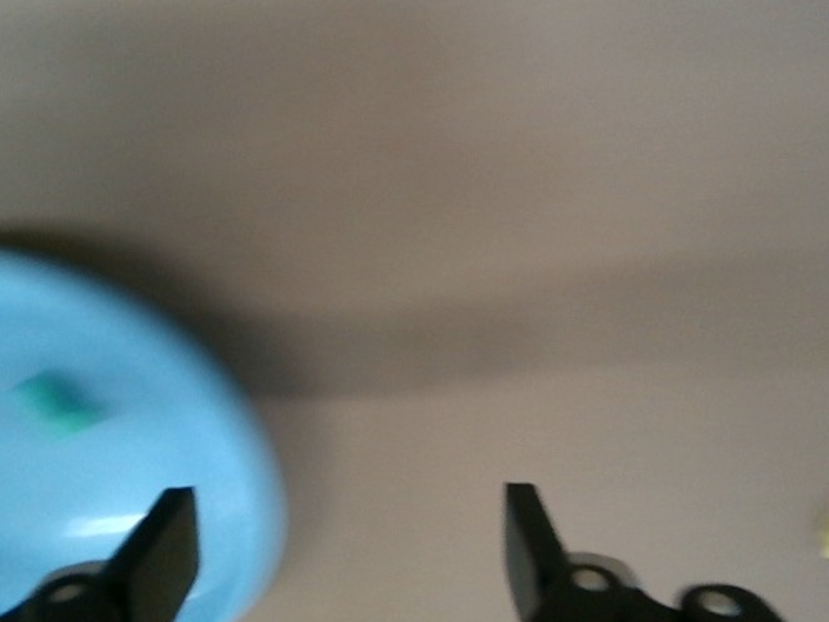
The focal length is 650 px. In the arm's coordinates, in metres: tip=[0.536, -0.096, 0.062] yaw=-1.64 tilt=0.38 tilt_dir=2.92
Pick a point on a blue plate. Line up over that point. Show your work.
Blue plate: at (30, 404)
Going straight down, the gripper lands at: (376, 350)
Gap right in the image ≈ -0.129 m
Gap up in the image ≈ -0.021 m
Image right, in the arm's axes = (cos(yaw), sin(yaw)) = (cos(-1.64), sin(-1.64)) = (-0.069, -0.998)
Image up, in the arm's axes = (-sin(yaw), cos(yaw)) = (0.998, -0.069)
Move = gap right × image right + gap up × image up = -0.129 × (-0.069, -0.998) + (-0.021) × (0.998, -0.069) = (-0.012, 0.130) m
New position = tip + move = (0.536, -0.096) + (-0.012, 0.130) = (0.524, 0.034) m
Length of the move = √((-0.012)² + 0.130²) = 0.131 m
Lined up already (within 0.02 m)? 0.131 ≥ 0.02, so no
